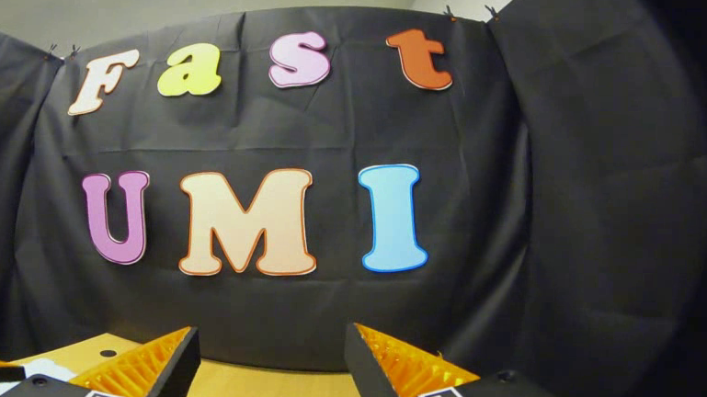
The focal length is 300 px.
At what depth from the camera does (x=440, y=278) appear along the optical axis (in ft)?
2.515

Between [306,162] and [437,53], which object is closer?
[306,162]

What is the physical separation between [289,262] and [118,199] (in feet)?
1.838

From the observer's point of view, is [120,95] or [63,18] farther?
[63,18]

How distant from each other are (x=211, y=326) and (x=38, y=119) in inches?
46.79

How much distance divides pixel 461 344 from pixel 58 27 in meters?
4.026

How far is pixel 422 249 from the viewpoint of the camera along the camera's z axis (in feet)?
2.536

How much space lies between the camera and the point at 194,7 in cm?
177.0

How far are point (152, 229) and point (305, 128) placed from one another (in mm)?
552

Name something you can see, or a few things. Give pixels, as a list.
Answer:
- white case (54, 369)

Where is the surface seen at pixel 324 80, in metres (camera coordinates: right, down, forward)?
(-0.072, -0.410, 0.840)

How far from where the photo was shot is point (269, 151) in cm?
77.6

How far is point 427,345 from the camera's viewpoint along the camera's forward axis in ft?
2.497

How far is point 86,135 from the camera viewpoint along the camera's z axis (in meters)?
0.682

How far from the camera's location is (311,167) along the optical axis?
79.0 cm

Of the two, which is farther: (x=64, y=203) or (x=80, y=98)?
(x=80, y=98)

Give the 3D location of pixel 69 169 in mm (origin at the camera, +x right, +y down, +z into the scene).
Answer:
(-949, -121, 651)

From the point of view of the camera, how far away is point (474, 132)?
844mm
